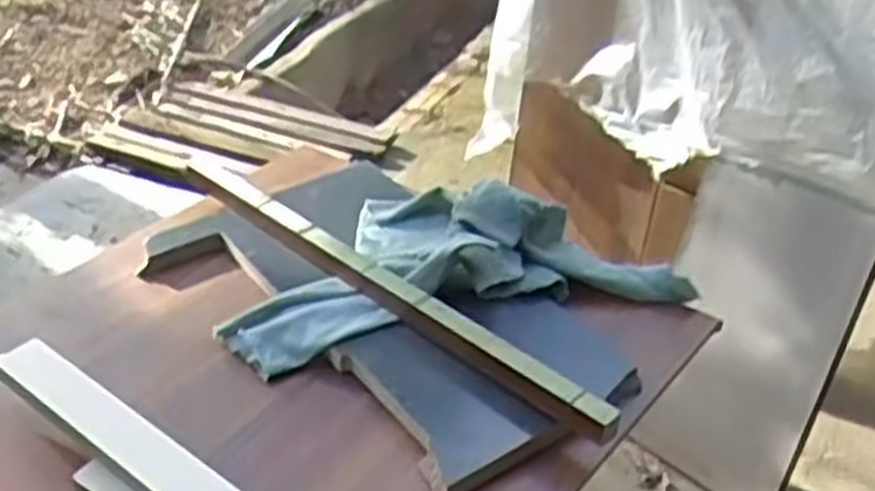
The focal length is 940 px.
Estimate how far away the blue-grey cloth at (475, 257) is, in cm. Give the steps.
Endpoints: (227, 345), (667, 265)
Actual span ≈ 36.2 cm
Apparent span = √((667 - 227)² + (345 - 265)²) = 447 px
Distance from the camera = focal length × actual span / apparent span = 940 × 36.2 / 447 = 76.1 cm
